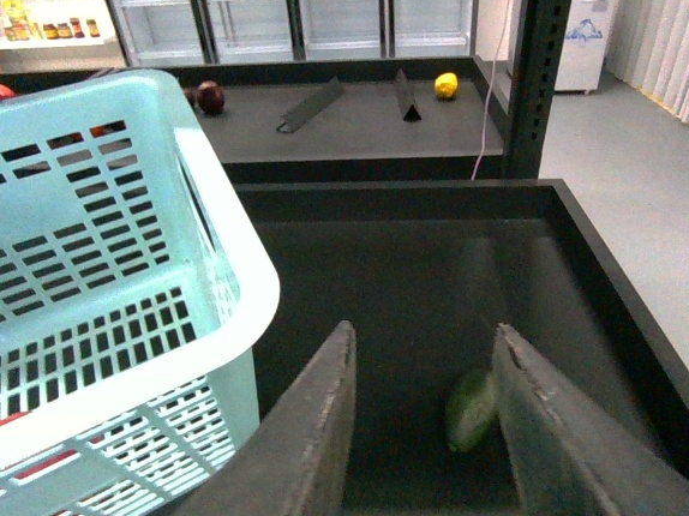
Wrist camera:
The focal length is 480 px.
<question>Point to the basket. Don't guess: give unknown if it isn't shown.</question>
<answer>(121, 241)</answer>
<question>How far apart sideways are the gripper tips and the dull green oval fruit at (471, 412), and in what direction? Don't guess: give unknown if it isn't shown.</question>
<answer>Right 8.0 centimetres.</answer>
